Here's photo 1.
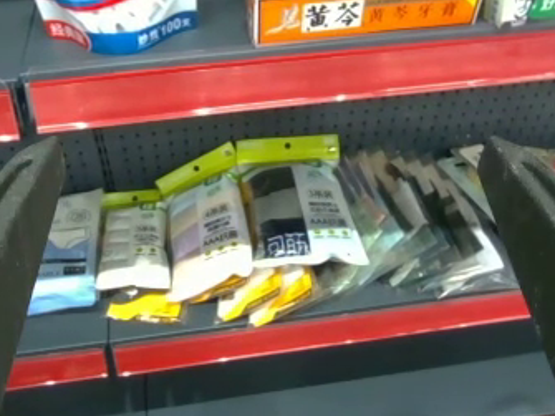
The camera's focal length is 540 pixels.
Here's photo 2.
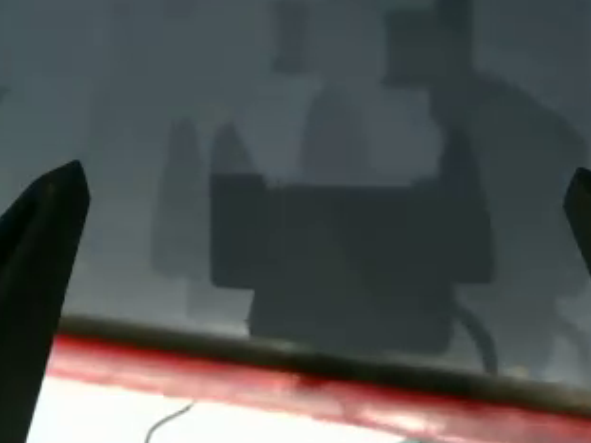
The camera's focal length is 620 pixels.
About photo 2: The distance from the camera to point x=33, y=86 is 210 millimeters.
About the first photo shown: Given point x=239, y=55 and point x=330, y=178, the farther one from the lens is point x=330, y=178.
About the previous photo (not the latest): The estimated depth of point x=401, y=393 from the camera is 1098 millimeters.
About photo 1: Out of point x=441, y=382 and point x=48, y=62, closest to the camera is point x=48, y=62.
